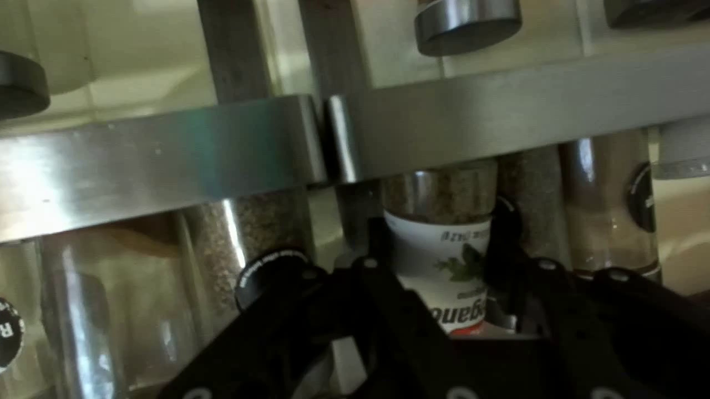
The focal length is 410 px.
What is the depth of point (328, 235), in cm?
19.8
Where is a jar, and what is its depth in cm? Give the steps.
Location: (437, 200)
Opposite edges: (393, 247), (487, 247)
Apparent size = 487 - 393 = 94 px
Real size ≈ 3.3 cm
Depth = focal length × real size / apparent size = 410 × 3.3 / 94 = 14.4 cm
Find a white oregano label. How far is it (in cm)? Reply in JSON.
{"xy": [440, 251], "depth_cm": 13.8}
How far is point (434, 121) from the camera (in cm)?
11.7
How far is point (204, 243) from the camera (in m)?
0.14
